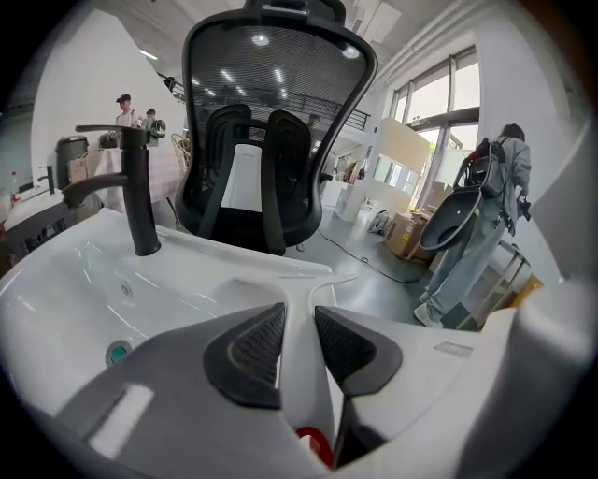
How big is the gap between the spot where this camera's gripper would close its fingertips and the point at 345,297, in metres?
0.901

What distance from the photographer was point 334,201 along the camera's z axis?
3.262 metres

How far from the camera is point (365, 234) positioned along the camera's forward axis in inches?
84.09

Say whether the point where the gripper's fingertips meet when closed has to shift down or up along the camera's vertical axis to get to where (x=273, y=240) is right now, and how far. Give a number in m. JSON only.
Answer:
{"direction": "up", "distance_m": 0.048}

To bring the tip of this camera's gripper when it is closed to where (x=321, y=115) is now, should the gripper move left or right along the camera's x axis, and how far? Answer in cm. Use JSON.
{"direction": "right", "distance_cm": 5.8}

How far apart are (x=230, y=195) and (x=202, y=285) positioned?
24.6 cm

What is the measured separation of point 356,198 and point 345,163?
14.583 ft

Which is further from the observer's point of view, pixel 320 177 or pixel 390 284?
pixel 390 284

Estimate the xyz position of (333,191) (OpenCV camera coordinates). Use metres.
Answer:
(0.833, -1.119, 3.165)

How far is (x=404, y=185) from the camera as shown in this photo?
2257 mm

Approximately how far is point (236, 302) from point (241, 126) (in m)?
0.359

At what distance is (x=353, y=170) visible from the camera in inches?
180.74

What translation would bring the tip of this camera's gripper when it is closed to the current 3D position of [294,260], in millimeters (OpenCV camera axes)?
(-13, -17, 127)

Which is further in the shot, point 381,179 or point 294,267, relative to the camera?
point 381,179

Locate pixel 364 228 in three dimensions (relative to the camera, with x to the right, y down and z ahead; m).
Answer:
(1.209, -0.185, 2.396)

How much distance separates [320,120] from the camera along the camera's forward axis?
318 millimetres

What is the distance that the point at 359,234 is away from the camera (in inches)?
81.16

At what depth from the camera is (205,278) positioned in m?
0.171

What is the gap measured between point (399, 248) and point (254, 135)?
79.04 inches

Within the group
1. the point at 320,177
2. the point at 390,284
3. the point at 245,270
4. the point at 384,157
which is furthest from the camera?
the point at 384,157

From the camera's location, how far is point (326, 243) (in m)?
1.525

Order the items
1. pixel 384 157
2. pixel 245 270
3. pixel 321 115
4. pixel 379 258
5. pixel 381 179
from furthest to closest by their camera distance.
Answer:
pixel 381 179
pixel 384 157
pixel 379 258
pixel 321 115
pixel 245 270

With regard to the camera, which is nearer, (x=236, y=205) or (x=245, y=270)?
(x=245, y=270)

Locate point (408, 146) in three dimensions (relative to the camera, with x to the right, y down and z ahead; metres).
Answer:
(1.947, -1.623, 1.834)

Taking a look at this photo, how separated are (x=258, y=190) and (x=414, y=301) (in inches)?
54.91

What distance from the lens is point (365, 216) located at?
3.232 metres

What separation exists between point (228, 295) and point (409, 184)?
3251 mm
